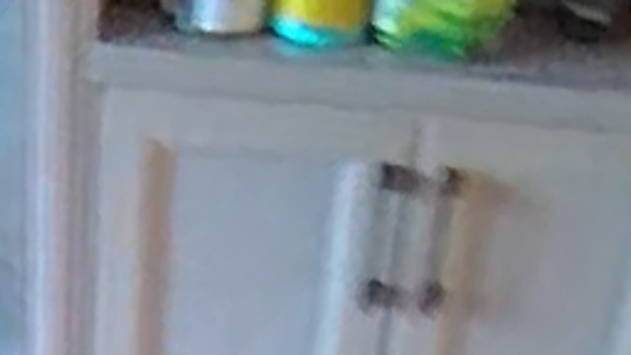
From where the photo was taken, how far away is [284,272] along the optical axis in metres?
1.316

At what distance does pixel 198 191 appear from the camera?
1.258 m

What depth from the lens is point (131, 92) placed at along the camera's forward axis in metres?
1.208

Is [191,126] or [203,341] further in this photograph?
[203,341]

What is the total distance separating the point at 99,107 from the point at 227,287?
231 millimetres

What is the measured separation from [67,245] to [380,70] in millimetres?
309

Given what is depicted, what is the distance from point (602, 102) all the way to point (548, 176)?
3.12 inches

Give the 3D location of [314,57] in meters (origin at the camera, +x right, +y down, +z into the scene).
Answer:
(-0.001, -0.097, 1.191)

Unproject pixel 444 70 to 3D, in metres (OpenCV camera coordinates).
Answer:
(0.104, -0.086, 1.178)

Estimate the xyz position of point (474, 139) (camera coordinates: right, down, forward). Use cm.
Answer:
(13.1, -3.2, 121.6)

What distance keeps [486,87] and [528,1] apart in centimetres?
8.9

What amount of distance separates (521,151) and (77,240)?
1.248 feet

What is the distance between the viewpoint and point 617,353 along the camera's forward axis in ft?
4.375

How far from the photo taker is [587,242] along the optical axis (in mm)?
1262

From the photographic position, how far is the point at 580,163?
1.219 metres

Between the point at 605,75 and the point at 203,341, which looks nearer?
the point at 605,75

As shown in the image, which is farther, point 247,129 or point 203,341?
point 203,341

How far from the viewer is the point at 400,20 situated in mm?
1173

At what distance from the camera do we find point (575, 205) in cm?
124.6

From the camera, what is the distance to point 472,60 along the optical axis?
1.177 metres

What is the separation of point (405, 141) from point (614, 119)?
0.568ft
